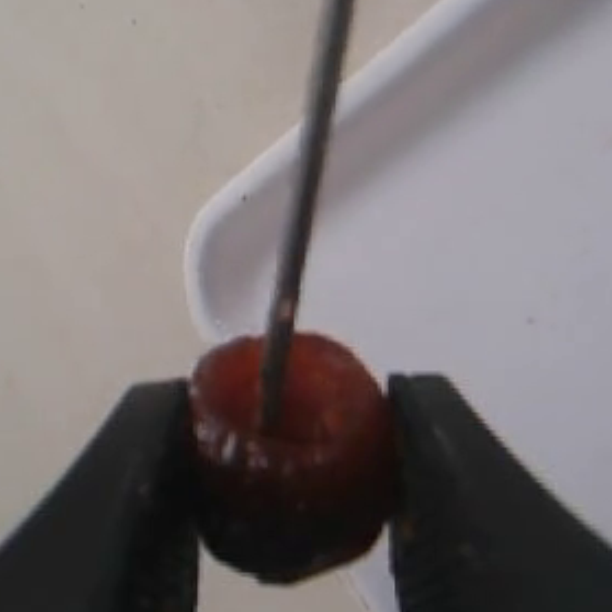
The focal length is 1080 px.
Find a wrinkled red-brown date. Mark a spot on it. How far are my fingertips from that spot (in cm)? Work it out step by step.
Where the fingertips would meet: pixel (287, 457), depth ≈ 12.0 cm
Wrinkled red-brown date: pixel (292, 494), depth ≈ 10.4 cm
Ahead = object depth - fingertip depth = 10.4 - 12.0 = -1.6 cm
Right of the fingertips ≈ 0.0 cm
Down from the fingertips ≈ -0.1 cm
Total distance = sqrt(ahead^2 + right^2 + down^2) = sqrt((-1.6)^2 + 0.0^2 + (-0.1)^2) = 1.6 cm
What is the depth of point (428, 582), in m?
0.096
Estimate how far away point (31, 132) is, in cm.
33.2
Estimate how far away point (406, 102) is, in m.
0.236
